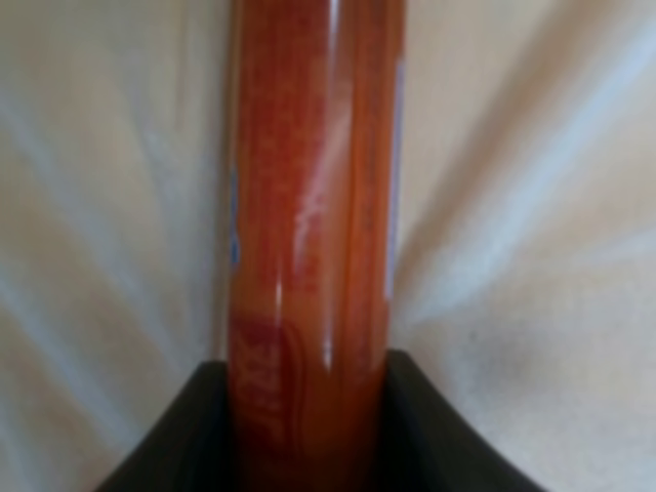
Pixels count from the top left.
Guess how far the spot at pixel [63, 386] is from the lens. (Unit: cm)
~14.3 cm
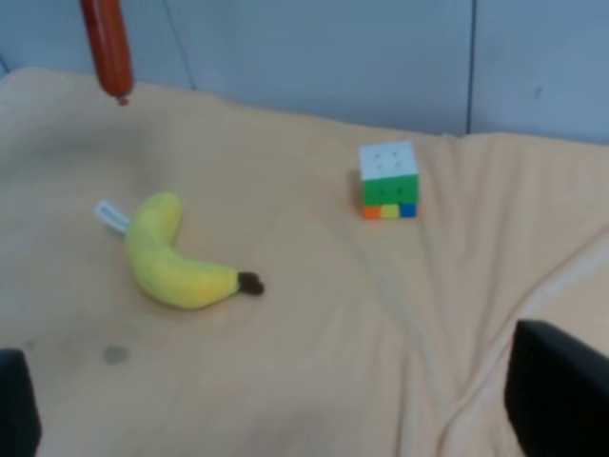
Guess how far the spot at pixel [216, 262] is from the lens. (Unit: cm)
~58.1 cm
